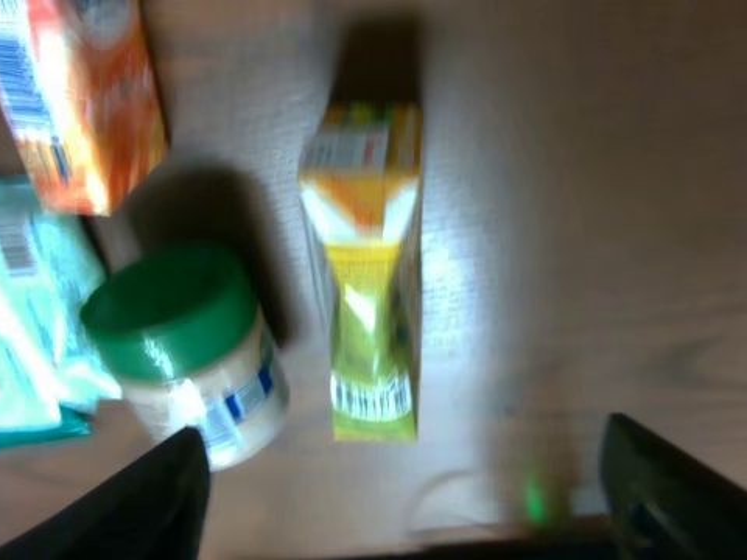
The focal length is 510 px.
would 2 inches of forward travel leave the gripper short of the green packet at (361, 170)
yes

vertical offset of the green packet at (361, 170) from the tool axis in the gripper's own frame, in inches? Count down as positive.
-1.5

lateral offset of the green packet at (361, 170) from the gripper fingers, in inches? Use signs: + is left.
0.4

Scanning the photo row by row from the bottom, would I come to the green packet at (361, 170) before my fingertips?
no

